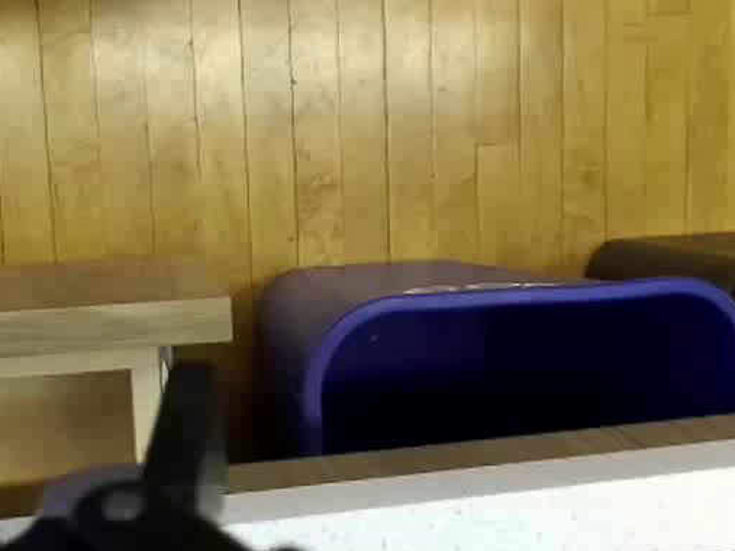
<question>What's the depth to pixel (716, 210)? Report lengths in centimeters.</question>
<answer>approximately 146.8 cm</answer>
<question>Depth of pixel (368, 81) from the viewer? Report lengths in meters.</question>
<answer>approximately 1.274 m</answer>
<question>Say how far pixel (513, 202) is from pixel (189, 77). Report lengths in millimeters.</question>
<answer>approximately 439 mm</answer>
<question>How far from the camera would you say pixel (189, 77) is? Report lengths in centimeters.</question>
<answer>approximately 121.1 cm</answer>
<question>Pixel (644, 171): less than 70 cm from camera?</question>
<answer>no</answer>
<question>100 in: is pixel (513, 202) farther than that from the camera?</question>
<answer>no</answer>
